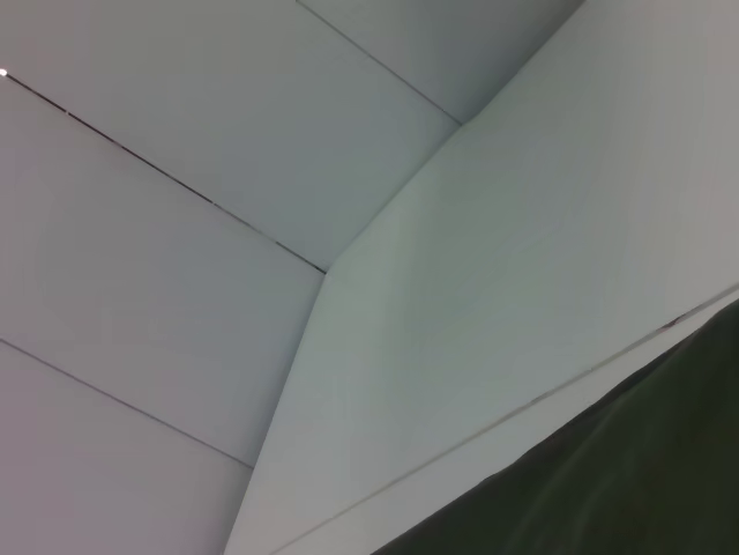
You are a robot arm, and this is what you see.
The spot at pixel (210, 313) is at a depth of 110 cm.
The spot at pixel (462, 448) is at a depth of 54 cm.
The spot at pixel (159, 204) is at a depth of 111 cm.
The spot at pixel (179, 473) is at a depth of 97 cm.
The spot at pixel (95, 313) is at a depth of 99 cm.
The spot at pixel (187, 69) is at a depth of 103 cm.
